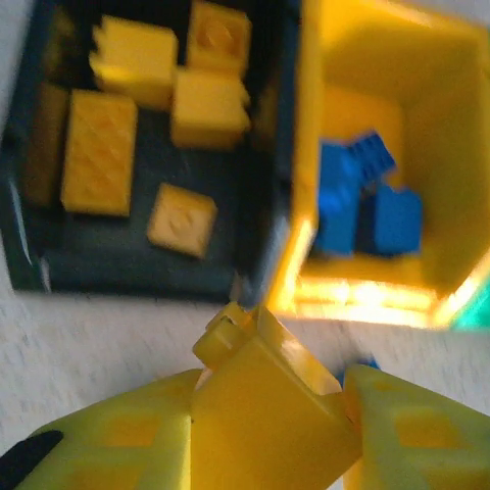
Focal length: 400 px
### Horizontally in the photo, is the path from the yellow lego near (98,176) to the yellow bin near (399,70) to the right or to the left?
right

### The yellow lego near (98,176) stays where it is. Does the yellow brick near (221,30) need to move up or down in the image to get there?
down

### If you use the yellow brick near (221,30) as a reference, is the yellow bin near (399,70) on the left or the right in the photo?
right

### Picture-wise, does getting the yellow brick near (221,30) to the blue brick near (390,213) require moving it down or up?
down

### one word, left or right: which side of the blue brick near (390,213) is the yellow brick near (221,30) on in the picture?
left

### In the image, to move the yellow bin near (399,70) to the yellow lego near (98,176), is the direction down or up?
down

